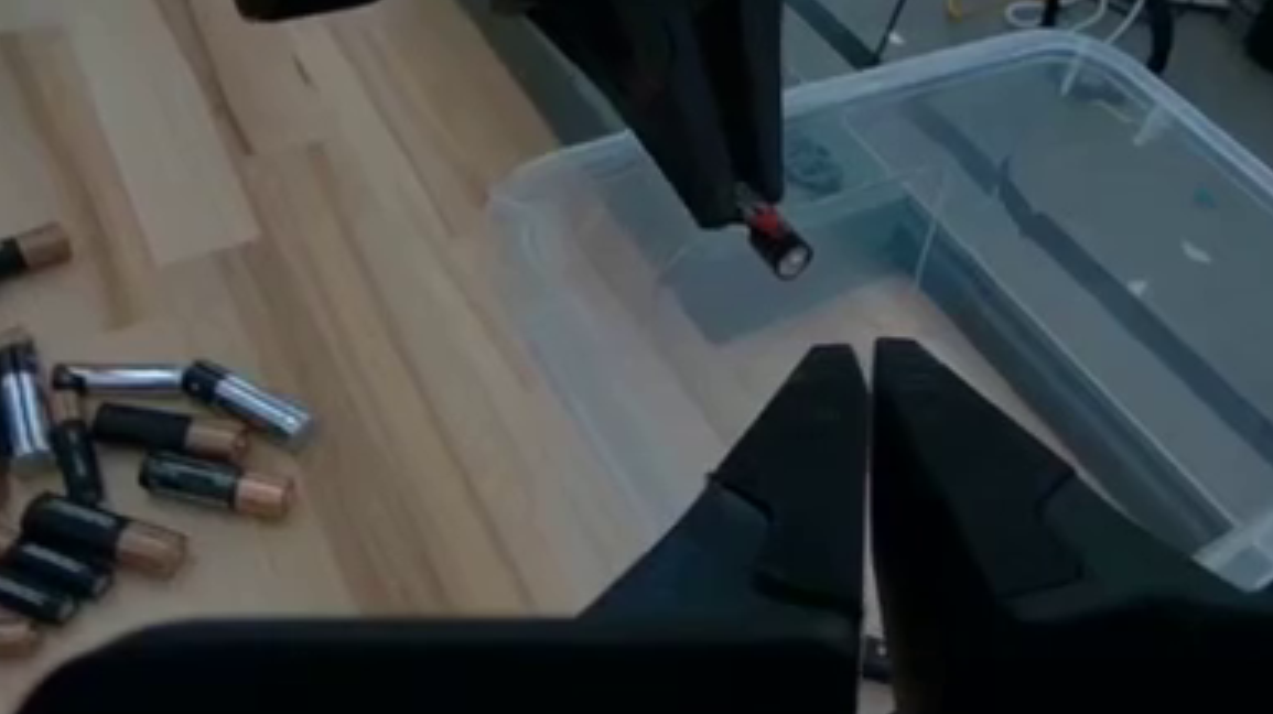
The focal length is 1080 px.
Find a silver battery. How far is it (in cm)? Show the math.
Position in the image: (213, 381)
Opposite edges: (186, 372), (310, 434)
Size in pixels = √((310 - 186)² + (434 - 372)²) = 139 px
Actual size ≈ 5.1 cm
Depth = focal length × actual size / size in pixels = 1080 × 5.1 / 139 = 39.6 cm
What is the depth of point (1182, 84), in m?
2.234
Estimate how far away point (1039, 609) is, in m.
0.057
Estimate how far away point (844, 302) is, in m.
0.487
